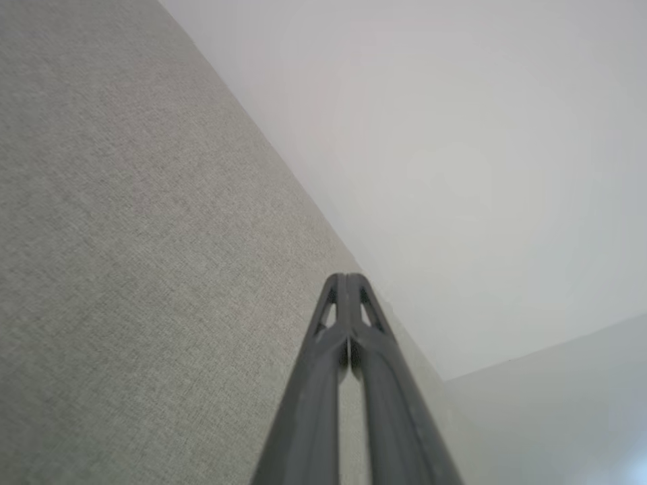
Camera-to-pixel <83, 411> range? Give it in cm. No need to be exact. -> 15
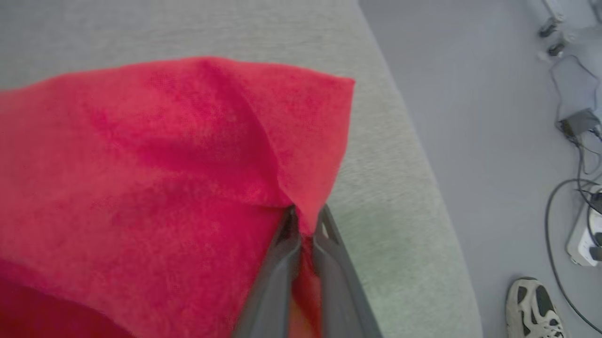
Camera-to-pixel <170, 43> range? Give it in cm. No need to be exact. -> 16
